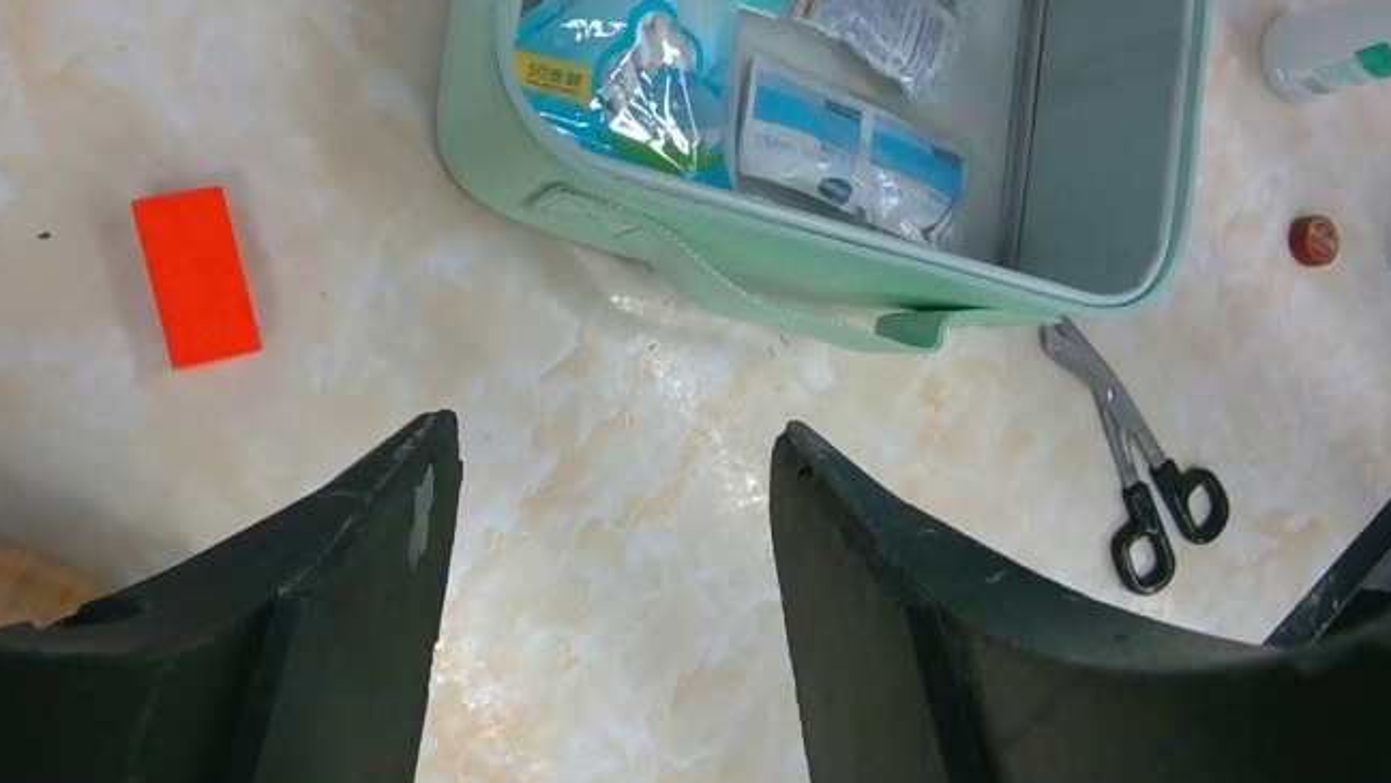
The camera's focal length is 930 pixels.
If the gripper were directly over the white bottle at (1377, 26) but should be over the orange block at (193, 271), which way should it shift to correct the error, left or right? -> left
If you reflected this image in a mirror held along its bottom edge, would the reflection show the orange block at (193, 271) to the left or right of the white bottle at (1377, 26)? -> left
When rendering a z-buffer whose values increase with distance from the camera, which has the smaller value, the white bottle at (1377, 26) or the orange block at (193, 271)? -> the orange block
